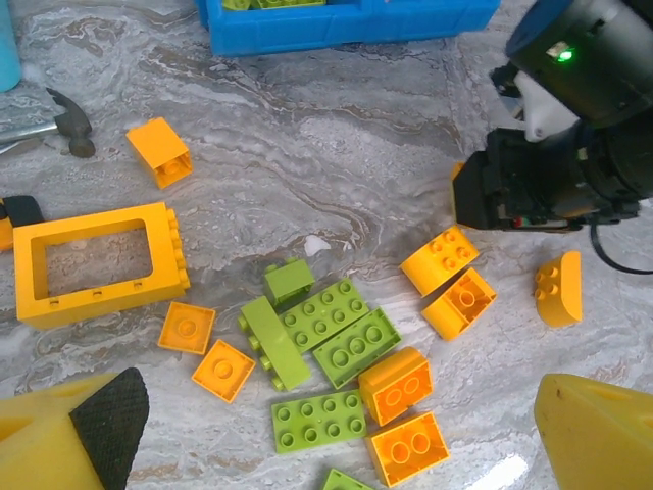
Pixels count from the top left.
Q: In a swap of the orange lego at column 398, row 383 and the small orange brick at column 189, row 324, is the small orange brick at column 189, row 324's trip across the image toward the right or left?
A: right
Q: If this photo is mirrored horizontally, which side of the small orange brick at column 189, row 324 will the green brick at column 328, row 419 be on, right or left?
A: left
